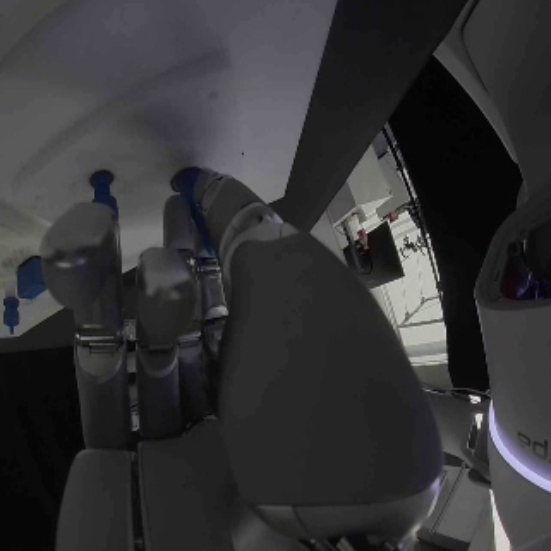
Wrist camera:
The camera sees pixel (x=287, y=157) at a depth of 17.7 cm.
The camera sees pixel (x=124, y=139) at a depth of 8.1 cm.
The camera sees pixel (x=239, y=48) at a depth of 7.6 cm.
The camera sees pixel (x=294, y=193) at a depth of 25.9 cm.
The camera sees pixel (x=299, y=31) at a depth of 8.0 cm.
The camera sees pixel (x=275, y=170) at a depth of 18.9 cm.
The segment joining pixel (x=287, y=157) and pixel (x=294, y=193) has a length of 8.3 cm.
